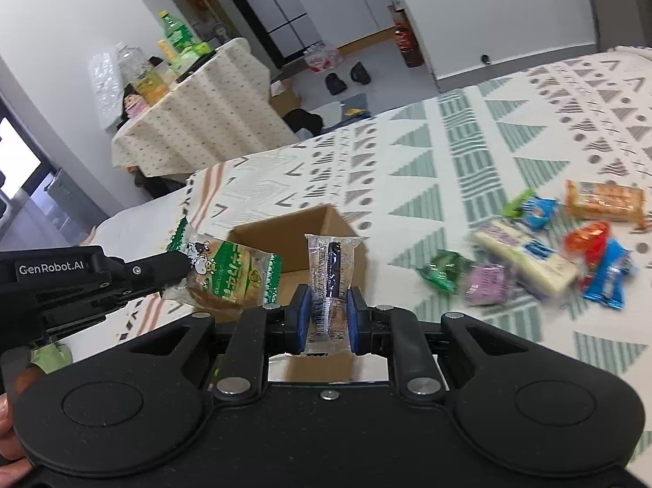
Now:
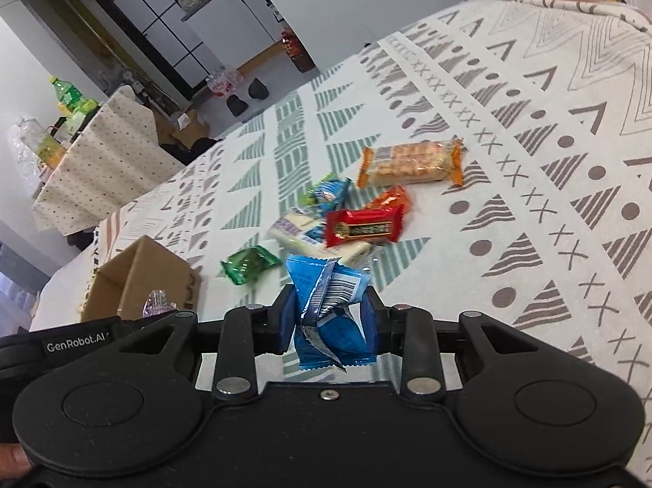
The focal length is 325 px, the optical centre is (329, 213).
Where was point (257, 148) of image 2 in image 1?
[421, 137]
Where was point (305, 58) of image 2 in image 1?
[415, 53]
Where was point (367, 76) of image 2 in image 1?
[543, 99]
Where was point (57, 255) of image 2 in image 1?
[122, 195]
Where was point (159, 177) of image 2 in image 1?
[264, 139]
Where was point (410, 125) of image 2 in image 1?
[596, 162]
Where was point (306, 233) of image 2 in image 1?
[526, 247]
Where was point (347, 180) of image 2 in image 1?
[552, 201]
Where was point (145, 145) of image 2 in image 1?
[257, 102]
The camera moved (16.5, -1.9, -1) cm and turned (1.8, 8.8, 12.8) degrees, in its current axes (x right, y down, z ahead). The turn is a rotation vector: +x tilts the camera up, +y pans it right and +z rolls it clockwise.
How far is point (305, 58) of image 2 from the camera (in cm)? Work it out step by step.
Match in image 1: (415, 53)
Lens distortion: too large to triangulate
Depth: about 173.7 cm
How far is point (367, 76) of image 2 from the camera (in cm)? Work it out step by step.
Match in image 1: (543, 99)
Lens distortion: too large to triangulate
Depth: about 46.9 cm
